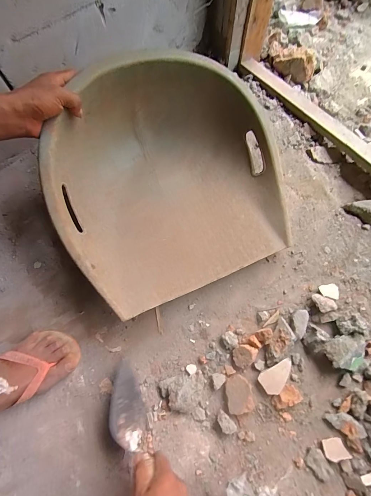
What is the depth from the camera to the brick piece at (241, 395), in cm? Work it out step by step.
Edge pixels: (234, 374), (242, 415)
Real span across the line of sight: about 7.6 cm
Apparent span = sqrt((242 - 234)^2 + (415 - 374)^2) = 42 px
Focal length: about 260 px
Depth = focal length * real span / apparent span = 260 * 7.6 / 42 = 47.0 cm
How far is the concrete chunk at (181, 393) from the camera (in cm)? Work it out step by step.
Edge pixels: (158, 387), (205, 387)
Real span across the line of sight: about 8.6 cm
Apparent span = 205 - 158 = 47 px
Depth = focal length * real span / apparent span = 260 * 8.6 / 47 = 47.6 cm
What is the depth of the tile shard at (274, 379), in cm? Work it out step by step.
Edge pixels: (257, 381), (291, 362)
Real span across the line of sight: about 7.1 cm
Apparent span = sqrt((291 - 257)^2 + (381 - 362)^2) = 39 px
Depth = focal length * real span / apparent span = 260 * 7.1 / 39 = 47.3 cm
